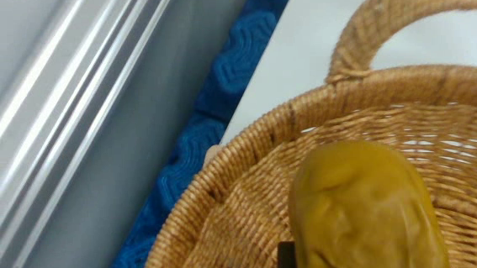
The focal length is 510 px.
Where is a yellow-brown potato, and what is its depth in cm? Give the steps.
Location: (369, 244)
Edge pixels: (296, 259), (443, 235)
Size in pixels = √((443 − 296)² + (259 − 235)²) = 149 px
Real size ≈ 4.1 cm
Depth = focal length × real size / size in pixels = 510 × 4.1 / 149 = 14.0 cm
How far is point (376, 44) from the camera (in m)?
0.228
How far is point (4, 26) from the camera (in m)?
0.405
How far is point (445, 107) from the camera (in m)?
0.257
